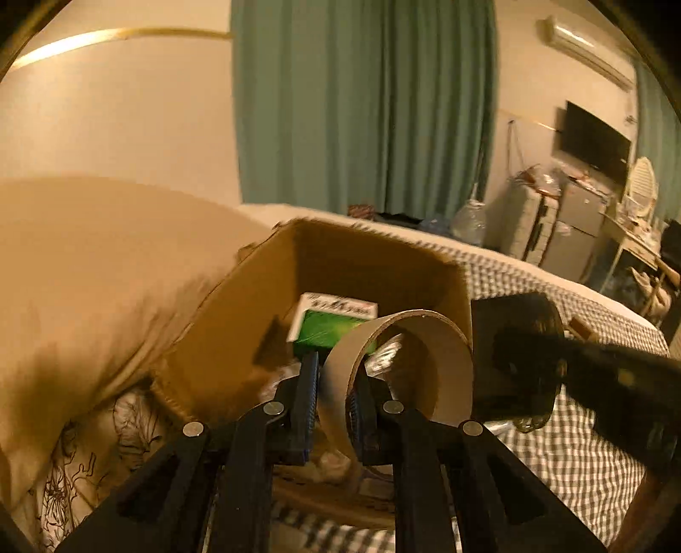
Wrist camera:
(1) what is the distance from camera to the surface at (293, 300) minus the distance to the surface at (249, 419)
Solution: about 0.268m
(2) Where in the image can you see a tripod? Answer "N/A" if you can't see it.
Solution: N/A
(3) What distance separates the green-and-white carton from the camera? Answer "N/A" if you can't see it.
Solution: about 0.254m
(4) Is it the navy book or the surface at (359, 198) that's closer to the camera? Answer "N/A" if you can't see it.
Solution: N/A
